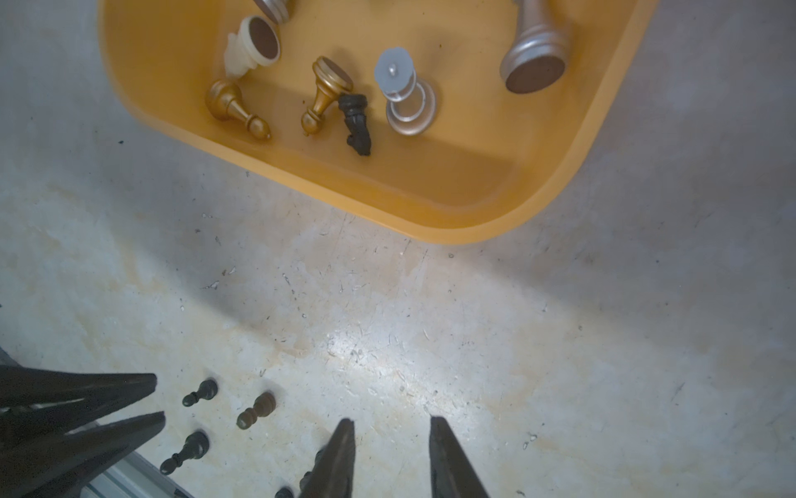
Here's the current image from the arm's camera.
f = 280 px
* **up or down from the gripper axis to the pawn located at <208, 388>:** Down
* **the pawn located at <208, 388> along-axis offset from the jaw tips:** 9.9 centimeters
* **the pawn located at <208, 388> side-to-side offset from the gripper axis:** Left by 15.5 centimeters
